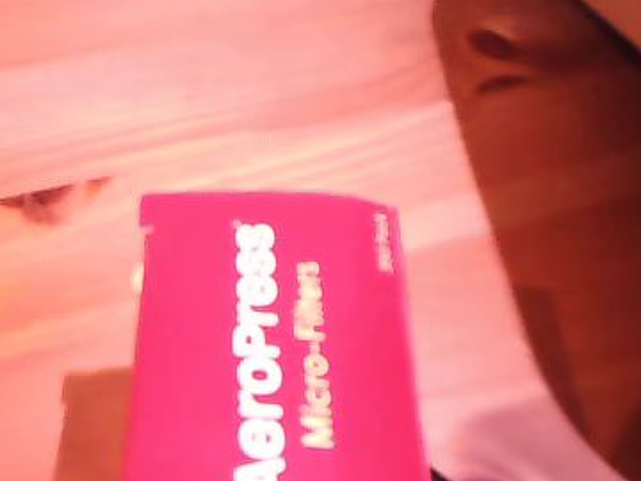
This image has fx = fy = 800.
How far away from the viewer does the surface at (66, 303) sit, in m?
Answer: Its depth is about 0.195 m.
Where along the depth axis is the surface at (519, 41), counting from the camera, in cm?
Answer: The camera is 26.6 cm from the surface at (519, 41).
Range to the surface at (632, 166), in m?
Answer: 0.237 m or so.
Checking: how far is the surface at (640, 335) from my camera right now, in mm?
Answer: The camera is 206 mm from the surface at (640, 335).
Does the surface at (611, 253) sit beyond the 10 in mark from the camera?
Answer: Nope.
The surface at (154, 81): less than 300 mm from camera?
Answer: Yep.
